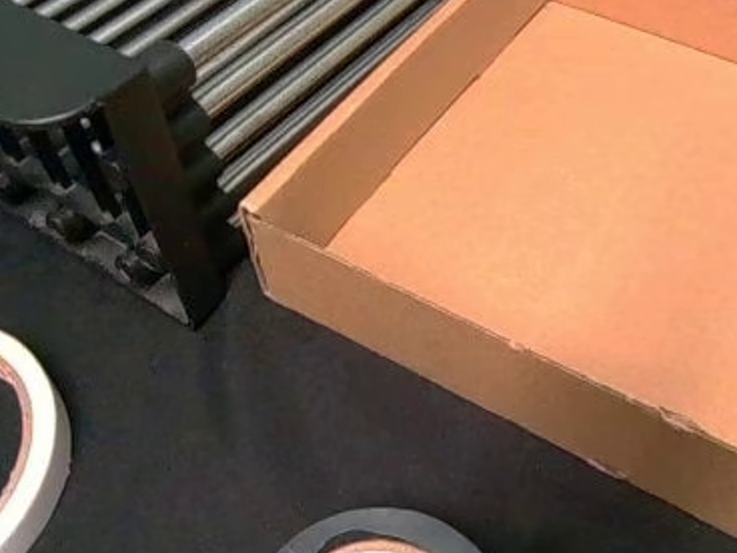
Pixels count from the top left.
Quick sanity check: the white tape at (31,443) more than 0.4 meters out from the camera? no
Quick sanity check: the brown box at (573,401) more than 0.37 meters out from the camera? no
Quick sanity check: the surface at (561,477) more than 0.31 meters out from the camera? no
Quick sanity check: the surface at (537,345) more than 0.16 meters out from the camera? yes
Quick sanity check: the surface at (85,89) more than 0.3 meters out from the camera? no
